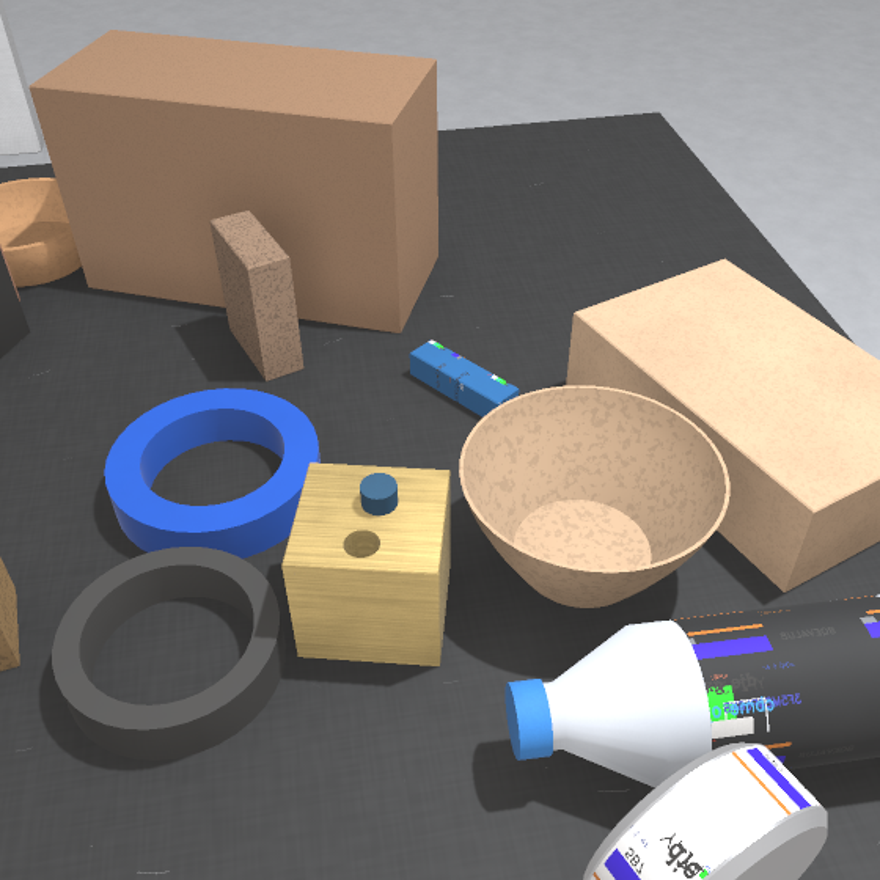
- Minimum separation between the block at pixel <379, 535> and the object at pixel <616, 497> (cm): 0.4 cm
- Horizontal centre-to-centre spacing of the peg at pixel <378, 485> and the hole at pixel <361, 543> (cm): 2.5 cm
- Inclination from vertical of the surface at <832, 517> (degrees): 0 degrees
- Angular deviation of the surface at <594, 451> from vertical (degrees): 27 degrees
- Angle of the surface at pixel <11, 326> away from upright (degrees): 0 degrees
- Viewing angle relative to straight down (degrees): 48 degrees
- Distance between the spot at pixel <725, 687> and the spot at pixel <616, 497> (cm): 15.5 cm
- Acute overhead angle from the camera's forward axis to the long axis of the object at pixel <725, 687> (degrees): 82 degrees
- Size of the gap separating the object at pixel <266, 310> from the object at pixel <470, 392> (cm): 6.7 cm
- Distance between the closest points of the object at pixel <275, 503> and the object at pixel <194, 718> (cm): 0.9 cm
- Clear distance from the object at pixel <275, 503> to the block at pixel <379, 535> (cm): 2.2 cm
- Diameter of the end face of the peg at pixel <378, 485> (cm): 1.6 cm
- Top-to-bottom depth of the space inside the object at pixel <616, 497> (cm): 5.5 cm
